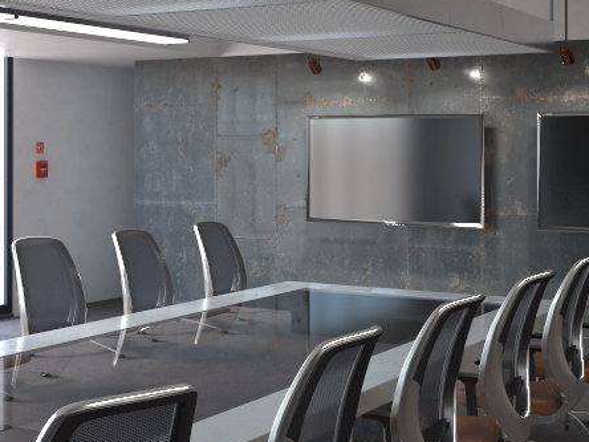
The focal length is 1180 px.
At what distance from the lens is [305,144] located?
1084 cm

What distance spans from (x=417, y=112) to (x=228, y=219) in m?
2.12

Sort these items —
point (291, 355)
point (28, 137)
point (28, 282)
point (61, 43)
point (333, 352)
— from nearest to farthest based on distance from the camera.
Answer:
point (333, 352)
point (291, 355)
point (28, 282)
point (61, 43)
point (28, 137)

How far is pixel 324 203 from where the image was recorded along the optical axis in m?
10.7

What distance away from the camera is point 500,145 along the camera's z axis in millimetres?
10057

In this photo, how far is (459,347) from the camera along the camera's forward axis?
4488mm

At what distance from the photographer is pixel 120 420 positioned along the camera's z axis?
2.58m

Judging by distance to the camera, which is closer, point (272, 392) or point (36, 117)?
point (272, 392)

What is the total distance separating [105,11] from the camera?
5.40 m

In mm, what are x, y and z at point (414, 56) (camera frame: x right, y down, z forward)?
(823, -1140, 8240)

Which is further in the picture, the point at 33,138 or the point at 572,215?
the point at 33,138

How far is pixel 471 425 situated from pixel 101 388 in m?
1.75

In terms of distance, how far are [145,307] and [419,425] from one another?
322 cm

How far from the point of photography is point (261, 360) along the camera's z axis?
205 inches

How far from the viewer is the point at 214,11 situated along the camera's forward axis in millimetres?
5459

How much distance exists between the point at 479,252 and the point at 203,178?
275 centimetres

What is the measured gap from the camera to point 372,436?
21.9 feet

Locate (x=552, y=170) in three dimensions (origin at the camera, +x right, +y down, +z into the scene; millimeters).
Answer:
(2046, -414, 9756)

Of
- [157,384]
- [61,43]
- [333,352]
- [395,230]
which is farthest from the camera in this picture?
[395,230]

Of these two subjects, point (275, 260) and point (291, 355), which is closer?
point (291, 355)

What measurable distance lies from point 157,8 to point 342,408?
239 cm

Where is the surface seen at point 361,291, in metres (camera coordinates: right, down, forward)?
(0.42, 0.45, 7.72)

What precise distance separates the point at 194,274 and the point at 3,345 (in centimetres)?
606
